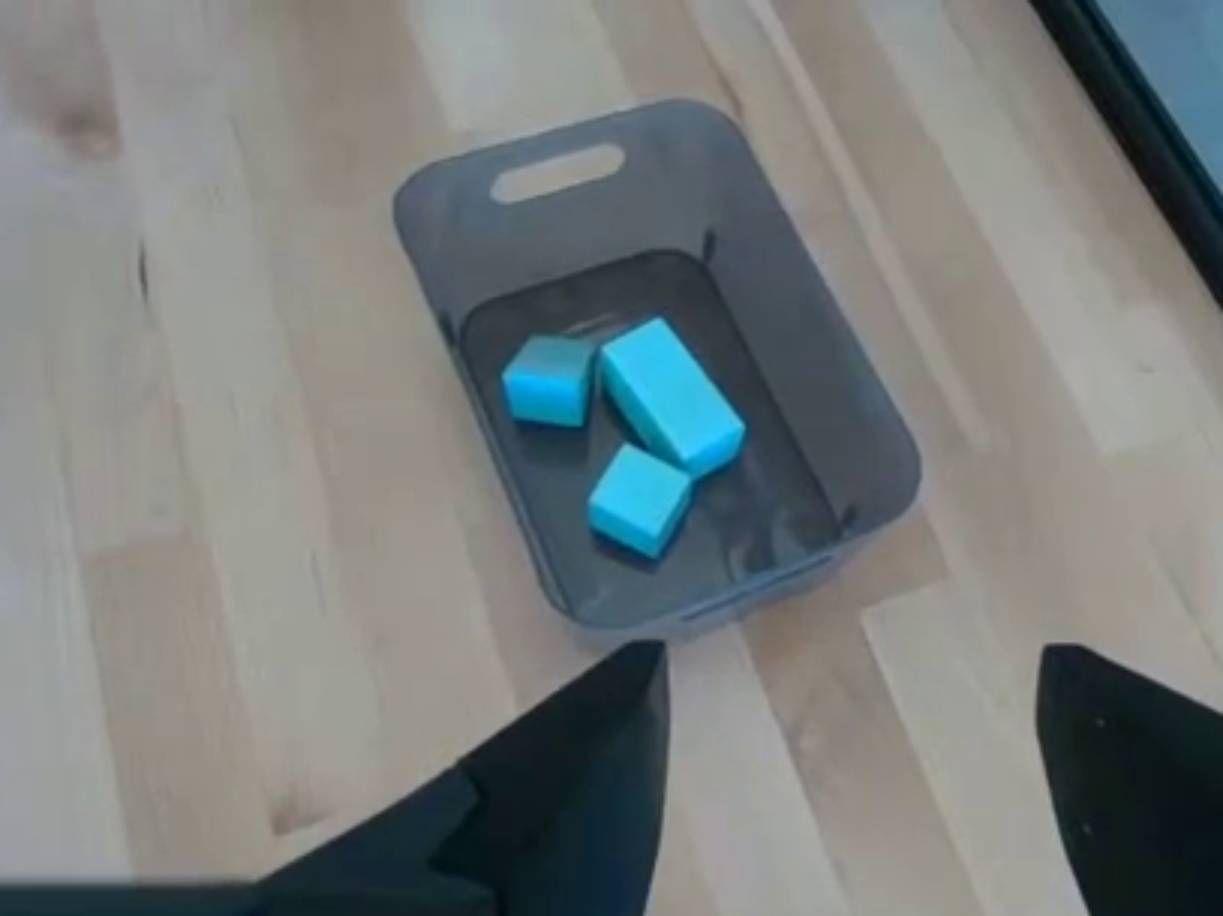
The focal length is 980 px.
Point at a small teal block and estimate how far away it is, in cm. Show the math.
Position in the image: (641, 500)
Edge pixels: (598, 480), (676, 519)
Span in the image = √((676 - 598)² + (519 - 480)²) = 87 px
Actual span ≈ 3.4 cm
Distance = focal length · actual span / span in the image = 980 · 3.4 / 87 = 38.3 cm
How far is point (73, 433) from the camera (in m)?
0.398
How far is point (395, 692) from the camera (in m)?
0.376
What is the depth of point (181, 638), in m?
0.374
